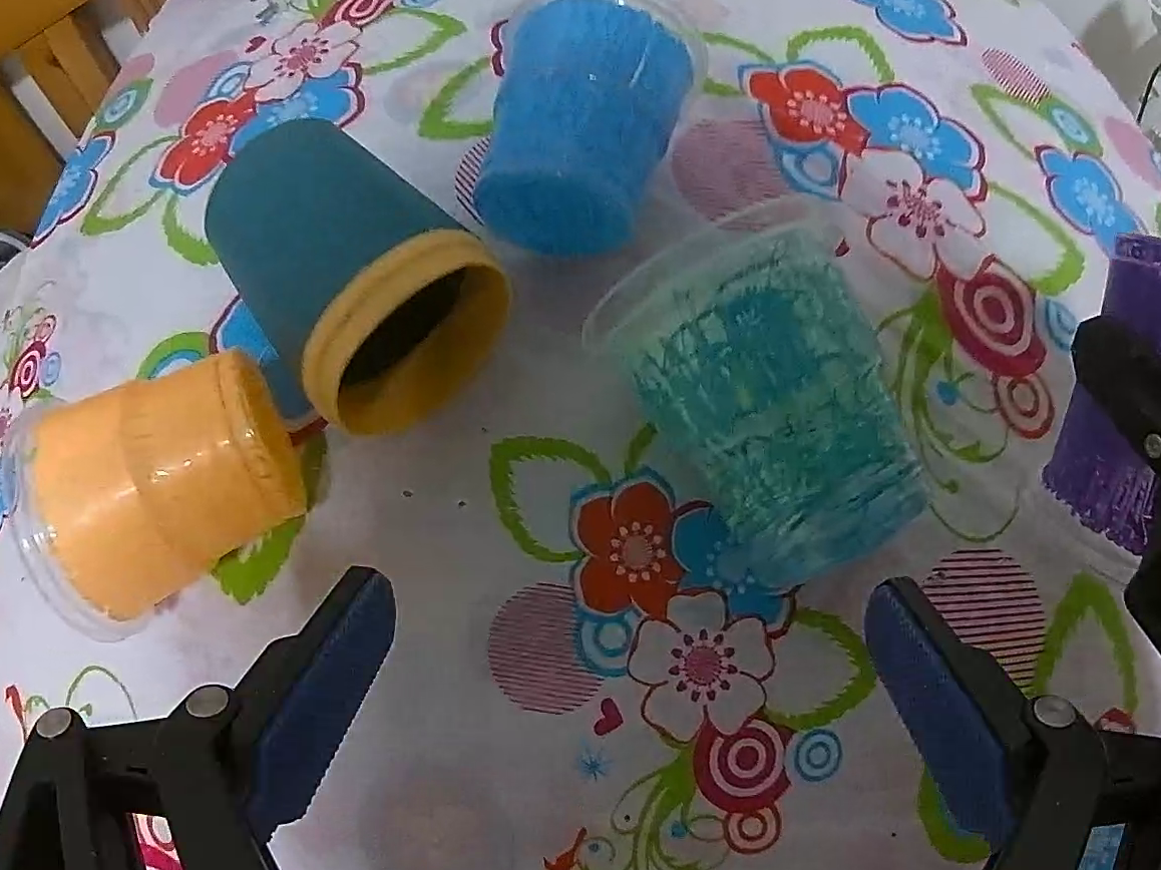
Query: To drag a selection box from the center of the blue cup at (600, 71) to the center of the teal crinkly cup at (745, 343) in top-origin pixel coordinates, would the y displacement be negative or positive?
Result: positive
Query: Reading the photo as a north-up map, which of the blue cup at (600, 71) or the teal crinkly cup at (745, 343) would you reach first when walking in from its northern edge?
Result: the blue cup
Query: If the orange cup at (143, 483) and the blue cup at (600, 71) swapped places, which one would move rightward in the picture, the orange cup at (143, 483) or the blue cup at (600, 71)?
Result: the orange cup
